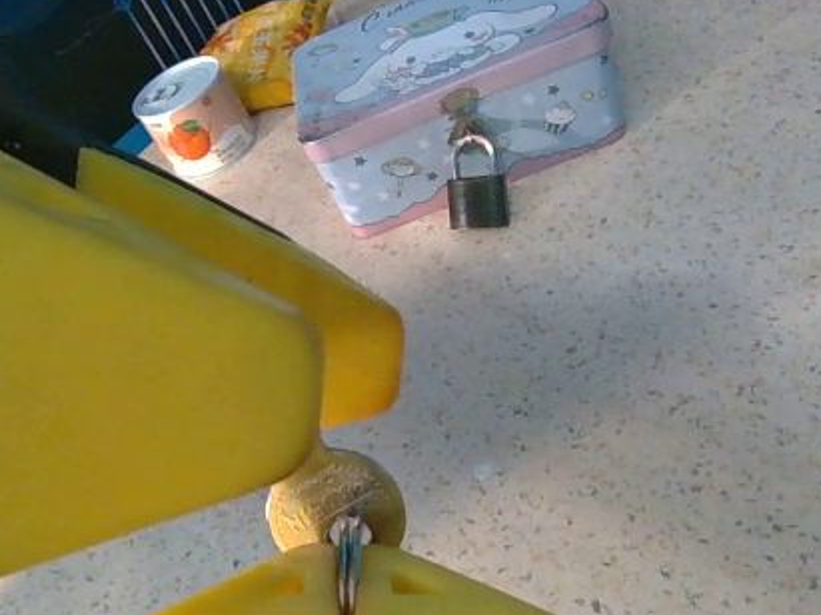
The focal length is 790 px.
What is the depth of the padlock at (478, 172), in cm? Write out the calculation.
Actual size: about 5.0 cm
Edges: (478, 134), (478, 226)
Size in the image = 226 - 134 = 92 px
Distance = focal length * actual size / size in the image = 790 * 5.0 / 92 = 42.9 cm
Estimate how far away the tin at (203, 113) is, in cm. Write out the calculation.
Actual size: about 6.9 cm
Edges: (157, 141), (236, 95)
Size in the image = sqrt((236 - 157)^2 + (141 - 95)^2) = 91 px
Distance = focal length * actual size / size in the image = 790 * 6.9 / 91 = 59.9 cm
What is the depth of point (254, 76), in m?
0.639
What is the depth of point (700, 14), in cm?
48.9
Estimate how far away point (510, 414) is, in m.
0.343
